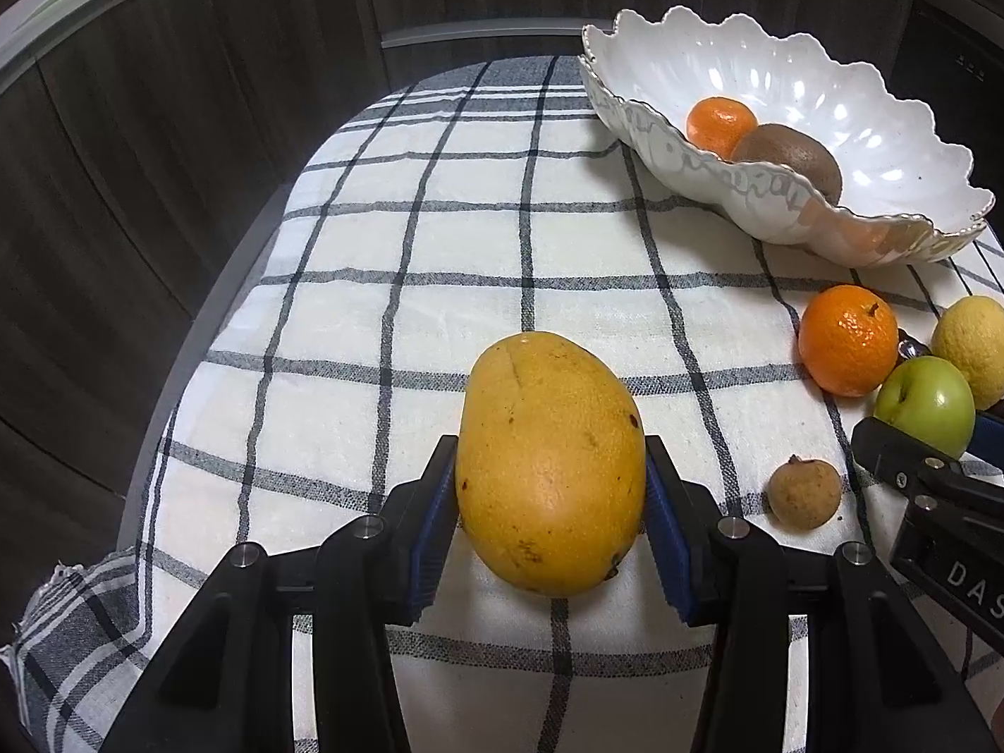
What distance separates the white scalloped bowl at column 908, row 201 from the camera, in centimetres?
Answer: 21.7 centimetres or so.
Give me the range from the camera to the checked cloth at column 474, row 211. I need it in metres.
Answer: 0.223 metres, roughly.
